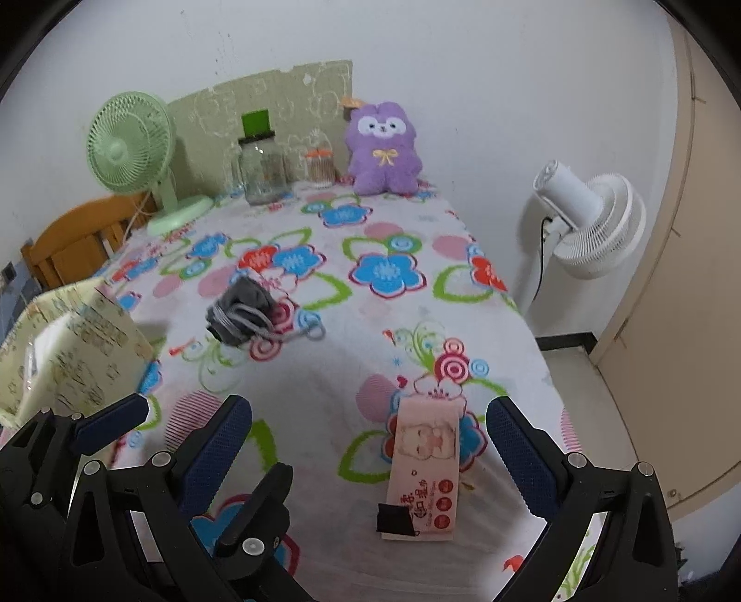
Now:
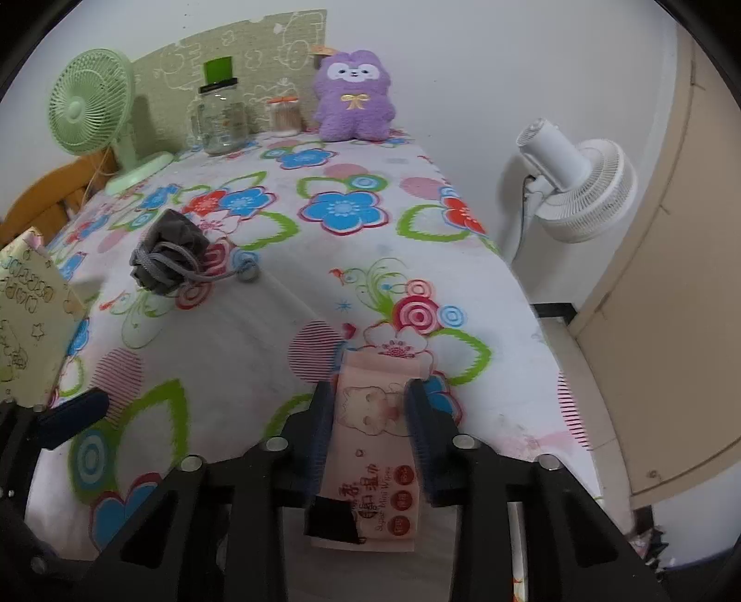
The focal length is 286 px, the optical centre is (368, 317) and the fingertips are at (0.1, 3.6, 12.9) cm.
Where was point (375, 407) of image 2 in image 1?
[425, 439]
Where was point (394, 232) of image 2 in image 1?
[431, 295]
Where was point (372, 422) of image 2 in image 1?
[423, 449]
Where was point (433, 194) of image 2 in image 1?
[461, 254]
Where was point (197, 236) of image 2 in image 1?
[268, 300]
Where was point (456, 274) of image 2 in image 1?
[483, 332]
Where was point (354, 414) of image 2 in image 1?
[410, 445]
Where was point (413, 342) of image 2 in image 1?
[451, 390]
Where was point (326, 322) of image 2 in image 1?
[384, 375]
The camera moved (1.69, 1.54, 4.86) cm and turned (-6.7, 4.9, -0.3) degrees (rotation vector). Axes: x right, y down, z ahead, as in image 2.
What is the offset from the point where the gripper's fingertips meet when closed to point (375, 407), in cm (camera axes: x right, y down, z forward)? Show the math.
Match in image 1: (425, 439)
Lens distortion: too large to triangulate
Depth by eye ≈ 11.9 cm
Right of the camera ≈ 0.3 cm
Down from the camera ≈ 3.9 cm
Offset = (right, down, depth) - fingertips = (0.3, 3.9, 11.9) - (0.1, 3.6, 12.9) = (0.2, 0.3, -1.0) cm
Would the fingertips close on that exact spot? yes
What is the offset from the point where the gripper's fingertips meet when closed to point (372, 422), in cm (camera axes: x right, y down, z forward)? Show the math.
Match in image 1: (423, 449)
Lens distortion: too large to triangulate
Depth by eye ≈ 11.4 cm
Right of the camera ≈ 0.2 cm
Down from the camera ≈ 4.4 cm
Offset = (right, down, depth) - fingertips = (0.2, 4.4, 11.4) - (0.1, 3.6, 12.9) = (0.1, 0.8, -1.5) cm
Would the fingertips close on that exact spot? yes
